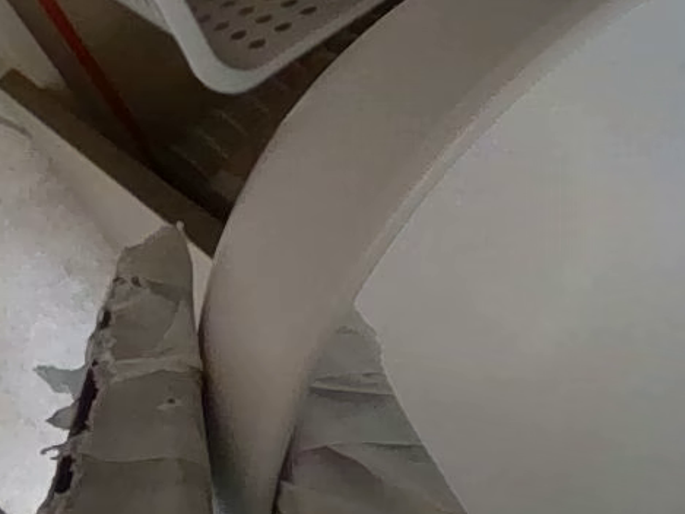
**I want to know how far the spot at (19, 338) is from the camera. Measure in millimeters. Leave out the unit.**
749

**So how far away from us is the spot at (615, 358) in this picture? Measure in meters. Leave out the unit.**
0.162

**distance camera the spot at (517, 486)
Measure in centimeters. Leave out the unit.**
16.0

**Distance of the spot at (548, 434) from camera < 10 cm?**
no

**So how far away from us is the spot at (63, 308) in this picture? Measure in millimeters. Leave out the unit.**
765

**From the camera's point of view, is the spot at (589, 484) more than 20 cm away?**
no

